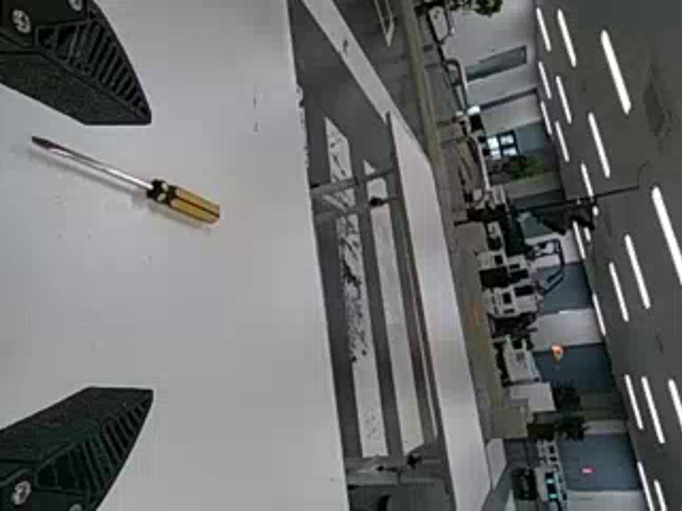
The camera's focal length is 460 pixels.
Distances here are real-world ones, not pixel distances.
dist point (666, 401) to point (450, 254): 477 centimeters
point (450, 254) depth value: 680 centimeters
measured depth of point (401, 388): 340 centimeters
point (461, 363) z distance from camera: 159 centimeters
